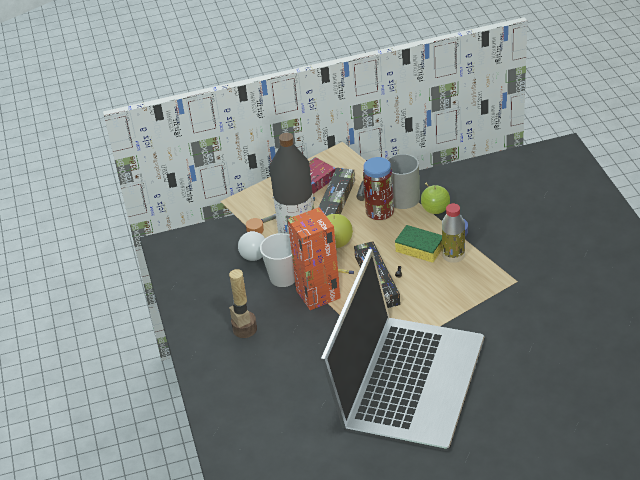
The estimated depth of the bottle at (290,182) from the camera is two hundred seventy-seven centimetres.
Straight-line distance, the box at (314,258) to the bottle at (290,182): nineteen centimetres.
The cup at (278,259) has a depth from the camera of two hundred seventy-seven centimetres.
The offset in depth of point (30,254) relative to point (219,208) is seventy-one centimetres.
The distance of the mug at (405,180) from the cup at (278,259) is about thirty-nine centimetres.
From the viewpoint, the mug at (405,180) is farther than point (397,417) by approximately forty-four centimetres.
Relative to the camera, point (227,330) sits at a depth of two hundred seventy-six centimetres.
